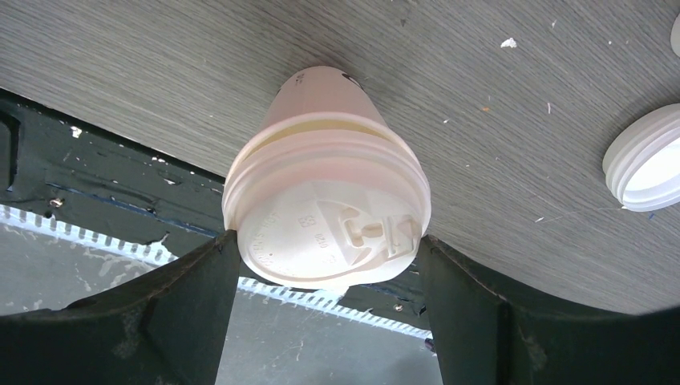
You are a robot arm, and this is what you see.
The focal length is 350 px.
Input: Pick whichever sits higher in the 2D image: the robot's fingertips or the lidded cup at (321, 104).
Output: The lidded cup at (321, 104)
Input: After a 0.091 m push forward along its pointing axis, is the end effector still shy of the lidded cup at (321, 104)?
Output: No
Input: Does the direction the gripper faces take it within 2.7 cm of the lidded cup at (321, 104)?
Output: No
